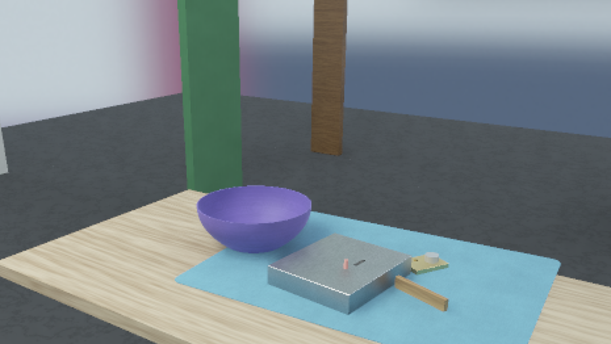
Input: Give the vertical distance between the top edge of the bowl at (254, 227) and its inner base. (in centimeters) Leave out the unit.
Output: 7.2
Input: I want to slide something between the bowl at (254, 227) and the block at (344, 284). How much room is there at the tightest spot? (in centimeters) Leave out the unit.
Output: 4.0
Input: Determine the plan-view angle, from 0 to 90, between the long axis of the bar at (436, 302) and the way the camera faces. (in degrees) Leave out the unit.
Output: 39
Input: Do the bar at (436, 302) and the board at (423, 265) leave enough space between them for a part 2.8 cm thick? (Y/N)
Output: Y
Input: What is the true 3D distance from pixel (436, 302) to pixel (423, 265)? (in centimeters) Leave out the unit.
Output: 13.4
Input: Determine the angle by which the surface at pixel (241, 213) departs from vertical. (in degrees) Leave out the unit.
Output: 40
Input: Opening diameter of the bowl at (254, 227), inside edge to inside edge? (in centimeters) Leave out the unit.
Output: 21.0
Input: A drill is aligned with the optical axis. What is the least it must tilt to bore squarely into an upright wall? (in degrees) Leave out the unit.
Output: 16
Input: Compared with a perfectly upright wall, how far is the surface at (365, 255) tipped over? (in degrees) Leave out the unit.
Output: 89
